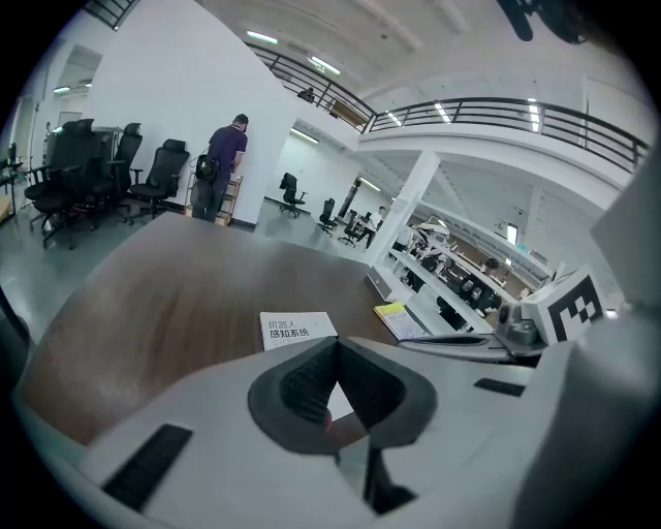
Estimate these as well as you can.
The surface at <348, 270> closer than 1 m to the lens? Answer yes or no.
Yes.
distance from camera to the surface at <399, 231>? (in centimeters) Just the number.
236.2
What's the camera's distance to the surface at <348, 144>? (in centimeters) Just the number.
348.7
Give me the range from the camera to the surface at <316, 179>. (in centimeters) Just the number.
447.0
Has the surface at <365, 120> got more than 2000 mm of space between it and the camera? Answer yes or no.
Yes.
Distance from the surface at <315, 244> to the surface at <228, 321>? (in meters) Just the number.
3.122
